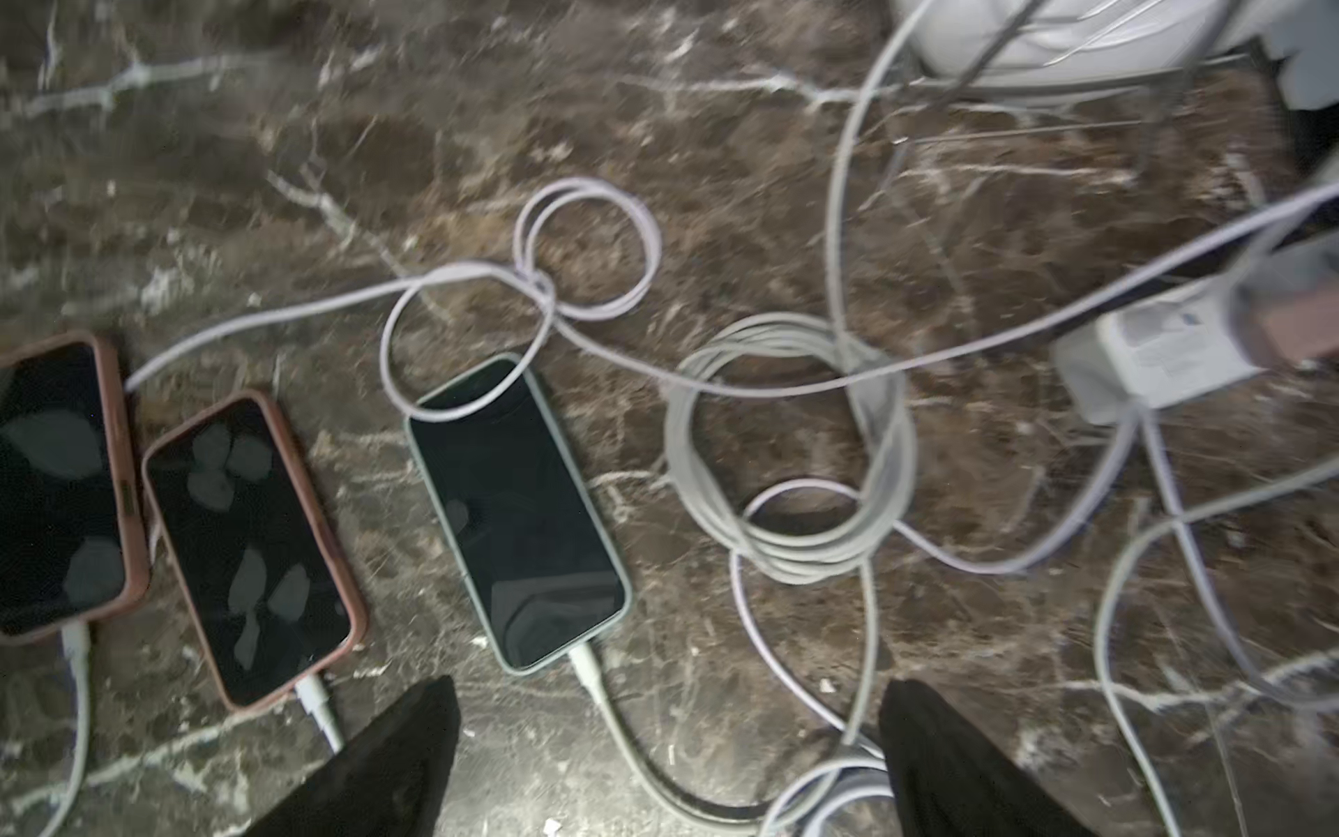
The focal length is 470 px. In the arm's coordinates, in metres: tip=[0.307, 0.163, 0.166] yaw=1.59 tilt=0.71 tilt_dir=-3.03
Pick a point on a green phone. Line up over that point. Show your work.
Green phone: at (519, 516)
Spot straight below the gripper: (687, 612)
Error right in the image ≈ -0.086 m
Error up in the image ≈ 0.045 m
Image right, in the arm's axes = (cos(yaw), sin(yaw)) = (cos(1.59), sin(1.59)) = (-0.019, 1.000)
Image up, in the arm's axes = (-sin(yaw), cos(yaw)) = (-1.000, -0.019)
Move = error right × image right + error up × image up = -0.086 × (-0.019, 1.000) + 0.045 × (-1.000, -0.019) = (-0.043, -0.087) m
Target = tip + move = (0.307, 0.163) + (-0.043, -0.087) = (0.264, 0.076) m
Length of the move = √((-0.043)² + (-0.087)²) = 0.097 m
Lined up to begin with (within 0.02 m)? 0.097 ≥ 0.02, so no
